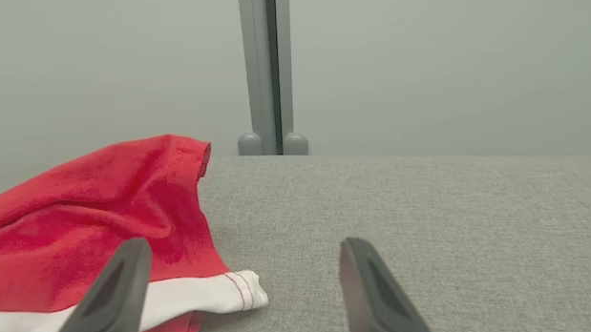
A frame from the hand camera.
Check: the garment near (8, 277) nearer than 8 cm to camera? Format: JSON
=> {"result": false}
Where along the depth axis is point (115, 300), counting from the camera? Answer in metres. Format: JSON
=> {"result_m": 0.082}
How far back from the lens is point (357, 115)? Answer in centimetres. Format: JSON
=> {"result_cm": 73.4}
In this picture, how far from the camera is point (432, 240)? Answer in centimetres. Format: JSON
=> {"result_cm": 30.8}
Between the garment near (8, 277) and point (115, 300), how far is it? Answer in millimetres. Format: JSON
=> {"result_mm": 158}
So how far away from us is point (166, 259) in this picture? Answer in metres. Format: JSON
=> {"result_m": 0.264}
